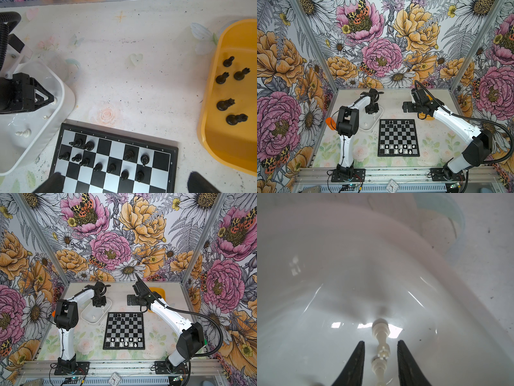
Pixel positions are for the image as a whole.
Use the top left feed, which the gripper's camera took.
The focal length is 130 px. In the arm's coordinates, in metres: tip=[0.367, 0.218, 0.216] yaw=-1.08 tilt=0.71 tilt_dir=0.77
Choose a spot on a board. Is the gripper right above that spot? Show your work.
Board: pixel (114, 175)
Where the gripper would land: (144, 149)
Gap right in the picture ≈ -0.065 m
Gap up in the picture ≈ -0.050 m
Picture right, in the arm's axes = (cos(yaw), sin(yaw)) = (cos(-1.08), sin(-1.08)) = (0.471, -0.882)
Picture up, in the arm's axes = (-sin(yaw), cos(yaw)) = (0.882, 0.471)
Move = gap right × picture right + gap up × picture up = -0.065 × (0.471, -0.882) + (-0.050) × (0.882, 0.471) = (-0.075, 0.034) m
New position = tip + move = (0.367, 0.218) + (-0.075, 0.034) = (0.292, 0.252) m
Distance to move = √((-0.075)² + 0.034²) = 0.082 m
Lined up (within 0.02 m)? 0.082 ≥ 0.02, so no
